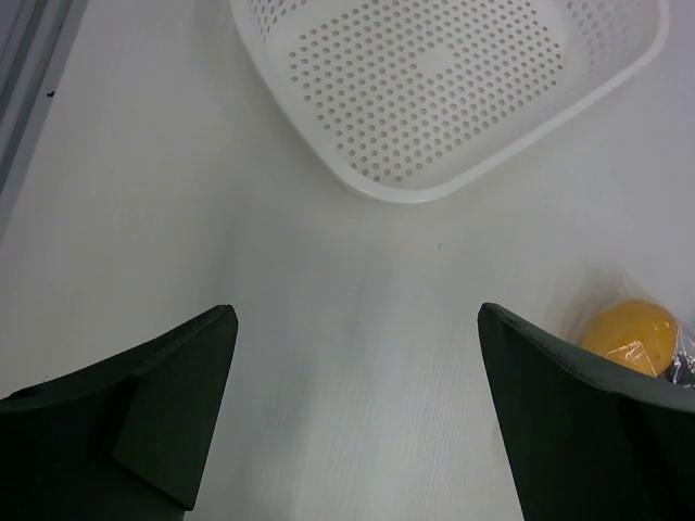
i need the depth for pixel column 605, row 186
42.8 cm.
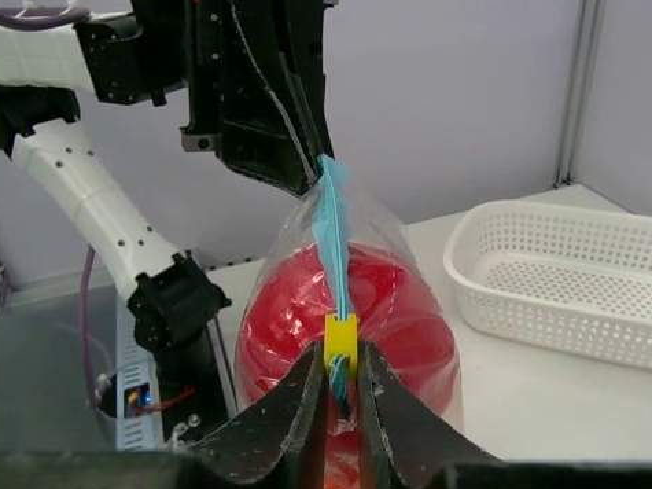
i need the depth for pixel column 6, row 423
60.9 cm.
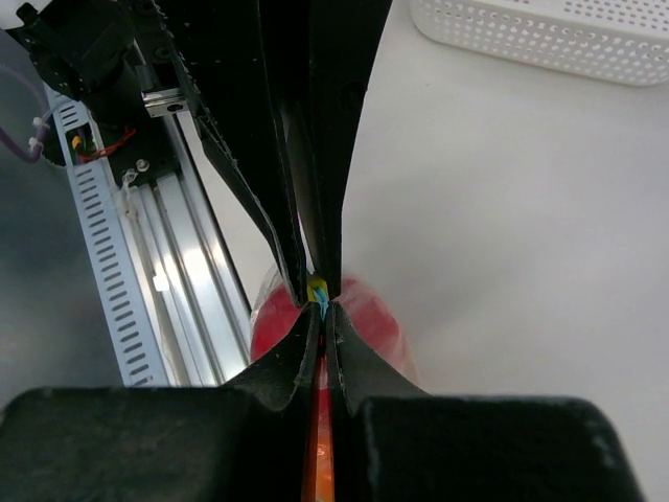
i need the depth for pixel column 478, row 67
46.2 cm.
